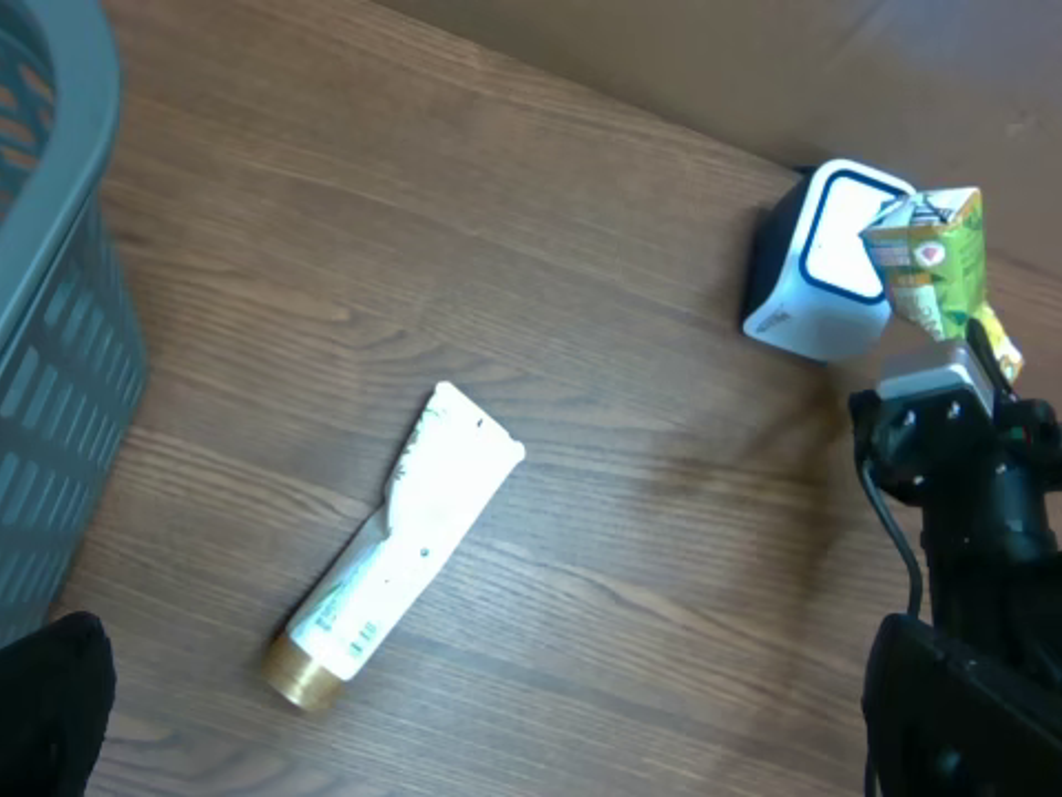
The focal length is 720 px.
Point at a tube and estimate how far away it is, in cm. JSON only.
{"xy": [461, 457], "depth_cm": 46.3}
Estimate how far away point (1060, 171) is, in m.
0.531
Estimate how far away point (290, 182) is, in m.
0.516
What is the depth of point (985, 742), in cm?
6.8
